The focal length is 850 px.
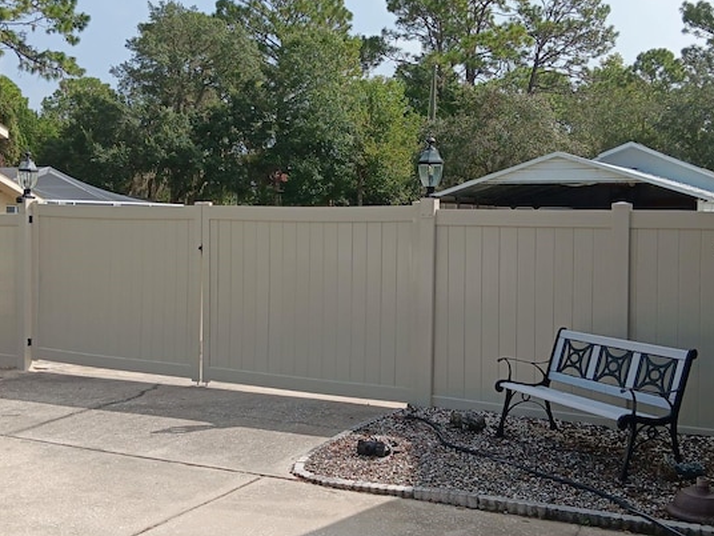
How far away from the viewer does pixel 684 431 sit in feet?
21.9

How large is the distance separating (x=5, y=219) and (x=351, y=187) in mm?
26248

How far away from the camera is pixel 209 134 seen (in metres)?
35.4

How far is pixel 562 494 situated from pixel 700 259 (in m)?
2.34

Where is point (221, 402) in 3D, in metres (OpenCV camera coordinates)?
(-1.29, 1.27, 8.10)

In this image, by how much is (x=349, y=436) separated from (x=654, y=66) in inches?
2265

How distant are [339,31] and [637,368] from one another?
156 feet

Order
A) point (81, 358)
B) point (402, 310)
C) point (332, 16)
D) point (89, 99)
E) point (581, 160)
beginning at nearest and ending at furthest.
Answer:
point (402, 310) → point (81, 358) → point (581, 160) → point (89, 99) → point (332, 16)

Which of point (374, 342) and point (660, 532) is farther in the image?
point (374, 342)

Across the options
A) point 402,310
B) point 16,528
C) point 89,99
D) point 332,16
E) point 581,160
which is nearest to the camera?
point 16,528

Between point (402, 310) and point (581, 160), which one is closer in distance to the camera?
point (402, 310)

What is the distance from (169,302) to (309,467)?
11.4ft

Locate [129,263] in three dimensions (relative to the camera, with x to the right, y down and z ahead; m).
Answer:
(-2.44, -0.05, 9.11)

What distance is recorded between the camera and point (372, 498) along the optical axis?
5.48 metres

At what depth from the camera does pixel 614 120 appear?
36058mm

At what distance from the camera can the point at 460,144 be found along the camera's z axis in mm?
32530

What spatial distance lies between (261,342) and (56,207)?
3066 mm

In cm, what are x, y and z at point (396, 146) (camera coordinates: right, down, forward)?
(166, -517, 3603)

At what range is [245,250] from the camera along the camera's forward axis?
333 inches

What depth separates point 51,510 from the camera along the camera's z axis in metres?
5.10

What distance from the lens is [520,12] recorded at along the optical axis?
1855 inches

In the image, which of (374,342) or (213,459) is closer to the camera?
(213,459)

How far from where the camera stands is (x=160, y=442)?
21.9ft
